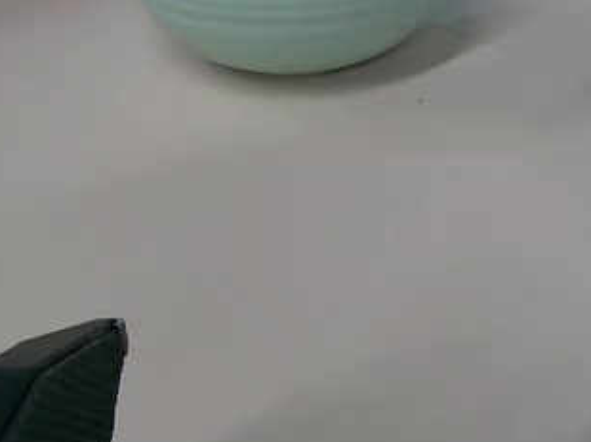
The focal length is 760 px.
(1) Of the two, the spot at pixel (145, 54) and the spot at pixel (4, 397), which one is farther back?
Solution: the spot at pixel (145, 54)
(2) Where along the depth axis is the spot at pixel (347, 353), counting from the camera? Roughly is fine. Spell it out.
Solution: one hundred sixty-five millimetres
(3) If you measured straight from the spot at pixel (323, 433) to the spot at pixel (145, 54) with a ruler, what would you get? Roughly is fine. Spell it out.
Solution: two hundred two millimetres
